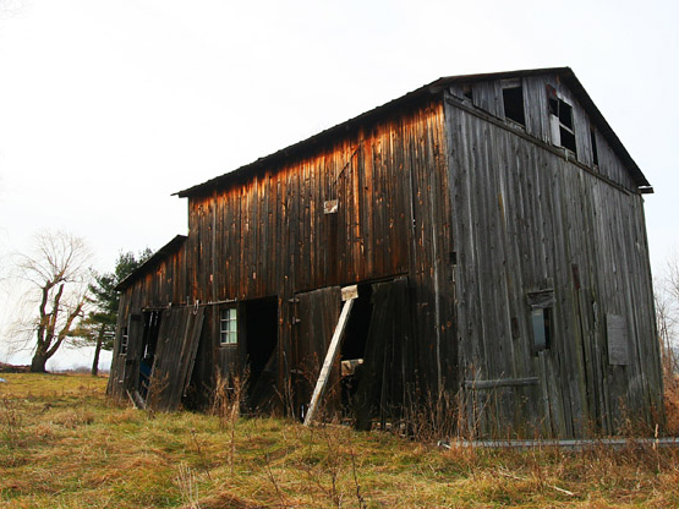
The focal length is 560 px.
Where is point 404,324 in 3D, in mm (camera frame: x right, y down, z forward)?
(1108, 1199, 9438)

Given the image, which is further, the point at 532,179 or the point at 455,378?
the point at 532,179

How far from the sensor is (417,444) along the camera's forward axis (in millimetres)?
7902

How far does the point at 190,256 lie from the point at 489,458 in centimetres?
1060

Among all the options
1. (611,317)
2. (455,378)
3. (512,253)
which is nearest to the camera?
(455,378)

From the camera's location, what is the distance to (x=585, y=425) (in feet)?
34.2

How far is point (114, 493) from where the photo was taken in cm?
541

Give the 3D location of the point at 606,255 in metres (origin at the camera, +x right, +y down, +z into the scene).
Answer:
(6.20, 0.01, 12.72)

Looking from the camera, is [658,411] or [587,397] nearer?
[587,397]

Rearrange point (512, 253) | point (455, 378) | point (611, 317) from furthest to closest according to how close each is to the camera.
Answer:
point (611, 317), point (512, 253), point (455, 378)

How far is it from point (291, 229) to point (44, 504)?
26.1 ft

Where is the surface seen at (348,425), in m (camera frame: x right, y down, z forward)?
(0.15, 2.98, 9.71)

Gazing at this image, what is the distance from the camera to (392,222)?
33.1 ft

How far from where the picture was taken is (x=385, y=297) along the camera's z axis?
32.1 ft

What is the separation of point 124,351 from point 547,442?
1398cm

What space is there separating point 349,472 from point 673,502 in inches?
129

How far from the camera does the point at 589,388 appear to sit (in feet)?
36.2

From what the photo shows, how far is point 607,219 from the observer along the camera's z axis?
520 inches

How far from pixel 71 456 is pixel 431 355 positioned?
17.4ft

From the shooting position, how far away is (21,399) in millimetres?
16973

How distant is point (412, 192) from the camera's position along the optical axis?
982cm

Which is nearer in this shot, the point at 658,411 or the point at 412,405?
the point at 412,405

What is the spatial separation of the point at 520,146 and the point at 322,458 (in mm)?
7205
